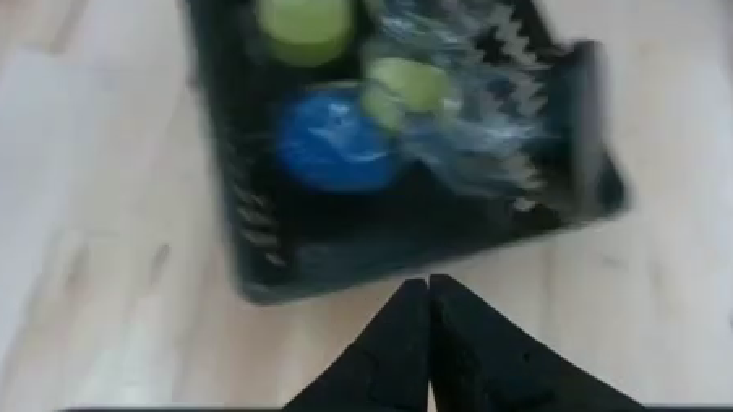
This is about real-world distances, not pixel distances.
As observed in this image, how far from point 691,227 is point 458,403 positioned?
17.6 centimetres

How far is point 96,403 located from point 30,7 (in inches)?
6.47

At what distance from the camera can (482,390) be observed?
0.067 m

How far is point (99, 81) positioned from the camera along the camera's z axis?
0.211 meters

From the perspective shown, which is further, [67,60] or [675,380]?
[67,60]

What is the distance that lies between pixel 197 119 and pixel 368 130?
0.084 meters

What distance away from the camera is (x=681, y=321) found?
19.3cm

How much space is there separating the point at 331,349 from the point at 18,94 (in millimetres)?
155

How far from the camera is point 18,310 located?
175 mm

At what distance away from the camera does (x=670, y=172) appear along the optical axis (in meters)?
0.217

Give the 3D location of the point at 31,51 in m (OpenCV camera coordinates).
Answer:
(-0.134, -0.062, 0.213)

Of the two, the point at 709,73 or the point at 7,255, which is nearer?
the point at 7,255

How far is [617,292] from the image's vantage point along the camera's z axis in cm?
19.5

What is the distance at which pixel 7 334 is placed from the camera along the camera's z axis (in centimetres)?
17.2

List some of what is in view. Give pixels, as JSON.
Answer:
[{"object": "blue disc", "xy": [326, 137]}]

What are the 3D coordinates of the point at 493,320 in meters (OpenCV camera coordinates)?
(0.020, 0.018, 0.082)

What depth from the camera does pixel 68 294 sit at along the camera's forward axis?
0.178 m
